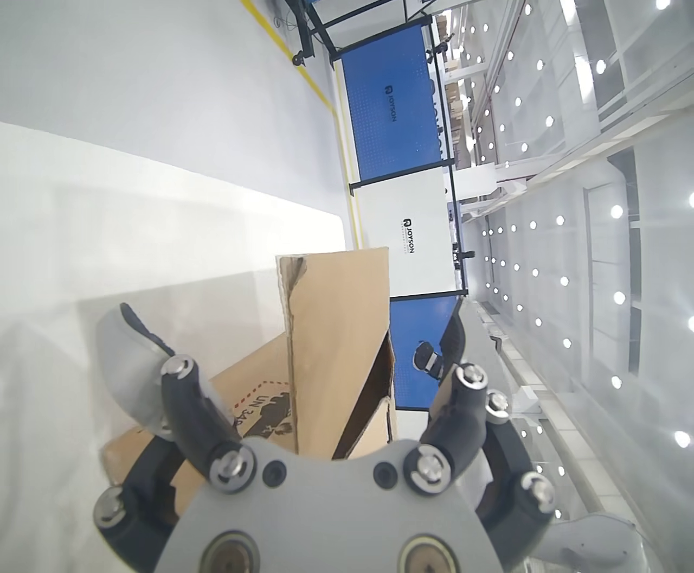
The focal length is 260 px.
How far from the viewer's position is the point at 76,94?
25.47 inches

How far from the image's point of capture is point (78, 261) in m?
0.172

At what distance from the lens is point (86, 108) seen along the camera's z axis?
67.3cm

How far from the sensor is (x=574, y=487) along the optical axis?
13.041 ft

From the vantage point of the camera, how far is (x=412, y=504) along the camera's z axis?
0.052 meters

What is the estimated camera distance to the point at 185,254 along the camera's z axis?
0.844 feet

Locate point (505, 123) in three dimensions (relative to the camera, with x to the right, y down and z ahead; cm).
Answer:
(391.0, -377.2, 558.7)

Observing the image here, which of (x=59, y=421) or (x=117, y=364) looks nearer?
(x=117, y=364)

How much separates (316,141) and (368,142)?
0.914 m

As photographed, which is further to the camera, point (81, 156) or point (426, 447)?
point (81, 156)

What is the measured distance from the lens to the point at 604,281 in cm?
437.5

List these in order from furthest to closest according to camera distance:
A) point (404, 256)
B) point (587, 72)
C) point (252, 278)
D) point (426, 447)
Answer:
1. point (587, 72)
2. point (404, 256)
3. point (252, 278)
4. point (426, 447)

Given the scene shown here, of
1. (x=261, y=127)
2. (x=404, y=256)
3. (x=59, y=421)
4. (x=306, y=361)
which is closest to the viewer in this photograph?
(x=306, y=361)

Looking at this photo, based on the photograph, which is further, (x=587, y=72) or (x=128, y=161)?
(x=587, y=72)

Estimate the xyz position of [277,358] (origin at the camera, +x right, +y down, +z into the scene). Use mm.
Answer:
(-68, 85, 325)

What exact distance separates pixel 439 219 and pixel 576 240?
4233 millimetres

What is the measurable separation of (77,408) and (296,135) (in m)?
2.201

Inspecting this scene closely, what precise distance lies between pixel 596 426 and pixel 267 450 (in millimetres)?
7044

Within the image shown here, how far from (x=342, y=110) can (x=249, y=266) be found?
11.158 feet

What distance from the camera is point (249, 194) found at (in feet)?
1.180

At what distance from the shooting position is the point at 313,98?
7.732 ft

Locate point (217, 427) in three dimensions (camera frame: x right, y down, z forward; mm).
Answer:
(-30, 36, 66)

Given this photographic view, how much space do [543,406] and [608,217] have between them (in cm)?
379.4
